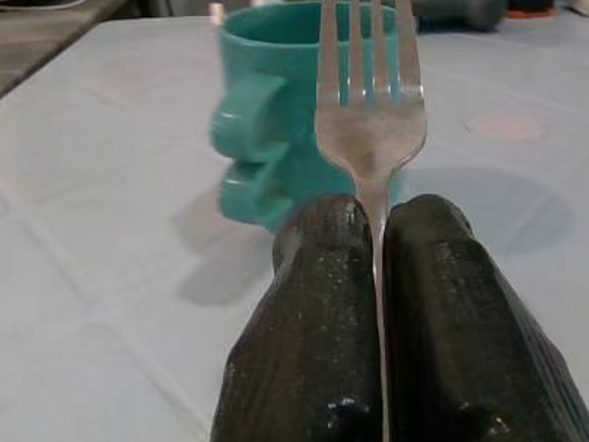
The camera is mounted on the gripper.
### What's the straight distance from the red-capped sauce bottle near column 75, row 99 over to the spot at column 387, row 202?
Not visible

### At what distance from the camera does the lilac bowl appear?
Not in this picture

